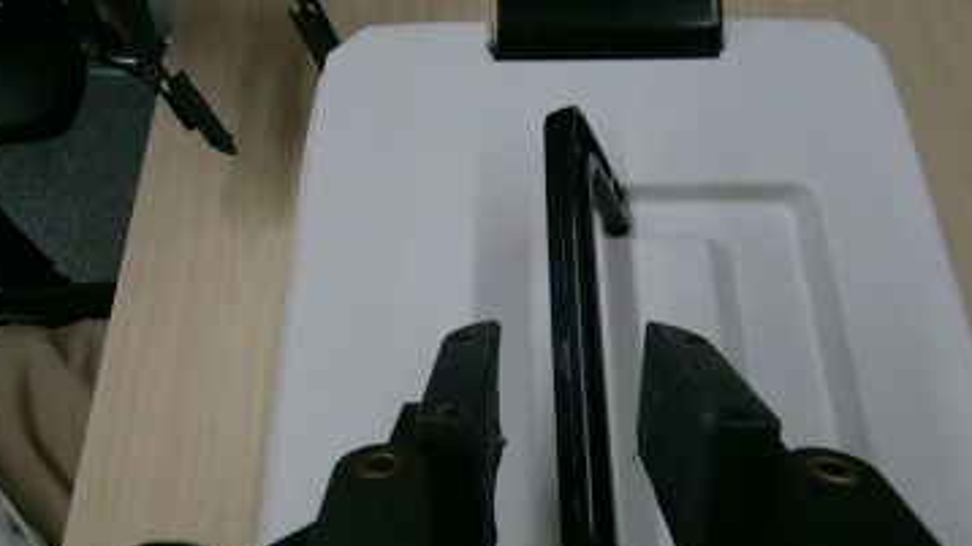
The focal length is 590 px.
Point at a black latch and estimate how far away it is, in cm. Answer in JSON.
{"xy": [547, 28], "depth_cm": 17.9}
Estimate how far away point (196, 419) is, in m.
0.289
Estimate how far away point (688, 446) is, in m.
0.081
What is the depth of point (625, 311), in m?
0.155
